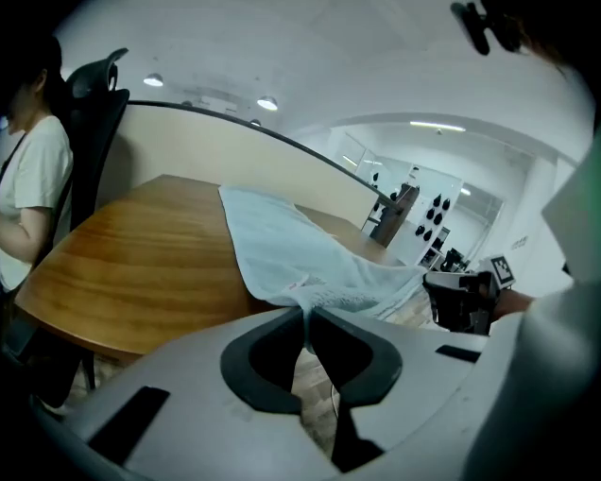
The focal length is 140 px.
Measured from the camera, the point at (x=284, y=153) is 56.2 centimetres away.
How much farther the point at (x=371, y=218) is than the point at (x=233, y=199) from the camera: 75.7 centimetres.
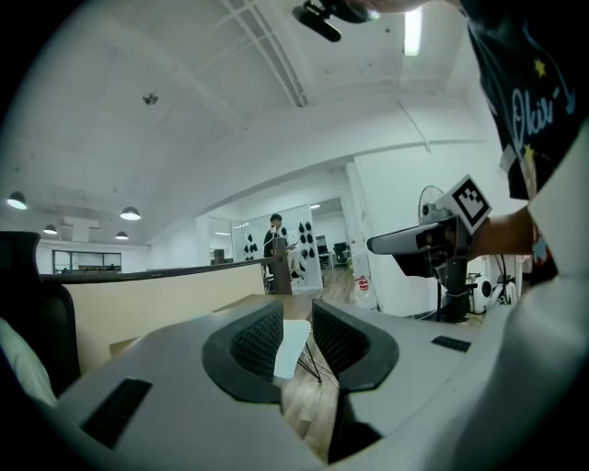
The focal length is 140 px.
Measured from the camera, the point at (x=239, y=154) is 224.9 centimetres away.
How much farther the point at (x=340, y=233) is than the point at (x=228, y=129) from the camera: 175.9 centimetres.
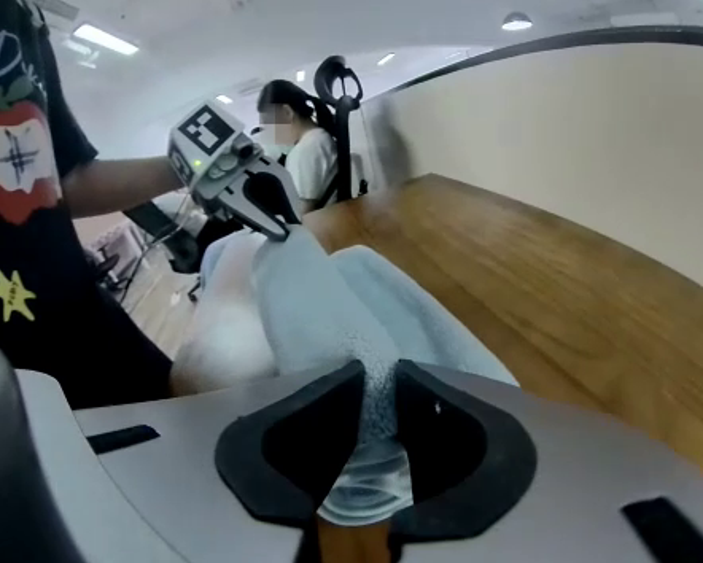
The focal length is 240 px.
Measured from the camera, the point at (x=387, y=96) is 68.0 centimetres away.
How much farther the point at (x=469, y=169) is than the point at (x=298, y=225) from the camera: 15.4 centimetres.
